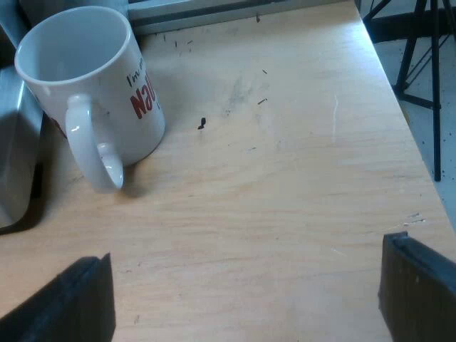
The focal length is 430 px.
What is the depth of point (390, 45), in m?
1.493
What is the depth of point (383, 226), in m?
0.298
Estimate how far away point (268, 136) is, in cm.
35.7
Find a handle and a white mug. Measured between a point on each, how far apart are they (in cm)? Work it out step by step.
Handle: pixel (98, 160), depth ~ 28.4 cm
White mug: pixel (80, 62), depth ~ 34.8 cm
Difference across the image ~ 8.8 cm
Depth difference = 34.8 - 28.4 = 6.4 cm
Distance = sqrt(difference across the image**2 + depth difference**2) = sqrt(8.8**2 + 6.4**2) = 10.9 cm
